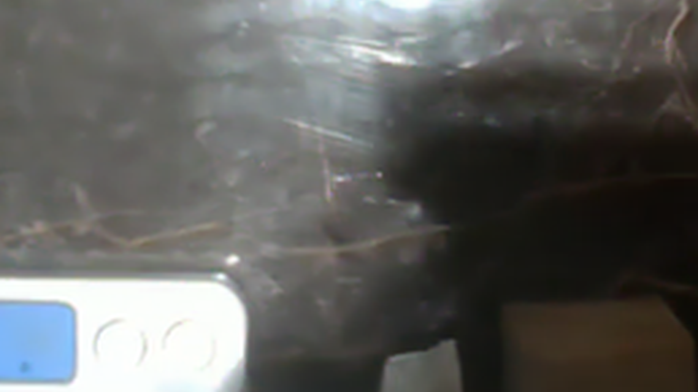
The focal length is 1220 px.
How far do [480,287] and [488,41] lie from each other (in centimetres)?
4.7

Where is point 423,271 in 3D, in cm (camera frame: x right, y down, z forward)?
(1.4, 1.4, 23.5)

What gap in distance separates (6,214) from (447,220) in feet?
0.274

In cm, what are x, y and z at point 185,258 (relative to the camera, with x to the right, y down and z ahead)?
(-3.1, 1.2, 23.7)

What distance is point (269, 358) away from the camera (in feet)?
0.783

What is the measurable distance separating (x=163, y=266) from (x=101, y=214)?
0.015 metres

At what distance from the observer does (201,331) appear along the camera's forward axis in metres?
0.229

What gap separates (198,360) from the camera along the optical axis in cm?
23.0

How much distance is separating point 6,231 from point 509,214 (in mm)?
95

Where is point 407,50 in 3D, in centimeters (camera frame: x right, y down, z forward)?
(1.1, -2.7, 22.9)

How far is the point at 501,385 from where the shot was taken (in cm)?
22.9

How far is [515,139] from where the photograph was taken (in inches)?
9.06

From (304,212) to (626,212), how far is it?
0.061m

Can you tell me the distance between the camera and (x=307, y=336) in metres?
0.238

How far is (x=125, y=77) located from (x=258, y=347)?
0.188 feet

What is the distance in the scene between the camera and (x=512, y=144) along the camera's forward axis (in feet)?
0.756

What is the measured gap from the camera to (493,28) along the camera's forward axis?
22.7 cm

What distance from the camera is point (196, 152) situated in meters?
0.234
